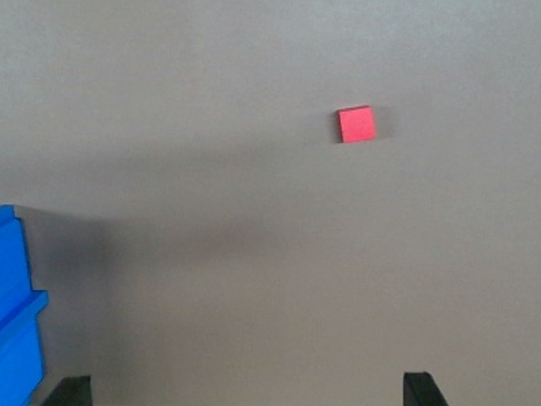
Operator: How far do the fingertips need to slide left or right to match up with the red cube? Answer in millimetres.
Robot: 95 right
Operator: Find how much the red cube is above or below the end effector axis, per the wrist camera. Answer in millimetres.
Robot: 86 up
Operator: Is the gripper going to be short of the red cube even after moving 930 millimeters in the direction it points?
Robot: No.
